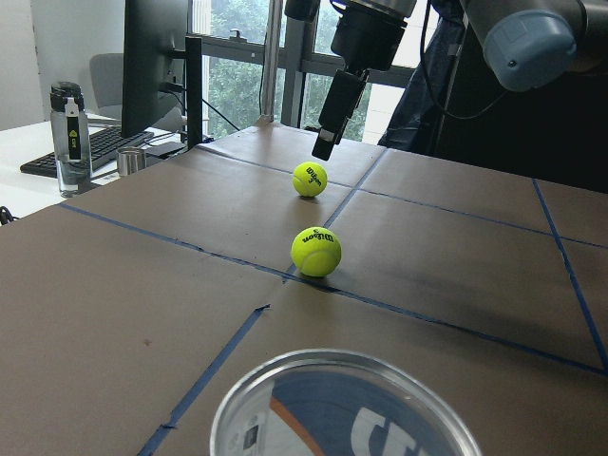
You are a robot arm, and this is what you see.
[request] How far is point (x=132, y=286) from where the picture was taken, in meters? Number only.
[reply] 0.534
[request] Quick one: depth of point (x=169, y=277), in meters? Number only.
[reply] 0.560
[request] is the camera less than 0.88 m away from point (x=497, y=275)
[reply] yes
[request] Give the 3D distance separating point (x=497, y=275) and point (x=132, y=286). (Unit: meters) Number only.
[reply] 0.520
[request] What depth does the camera see point (x=353, y=323) at, in meters? Number only.
[reply] 0.523
[request] Depth reading at point (x=70, y=289), in meters? Number only.
[reply] 0.515
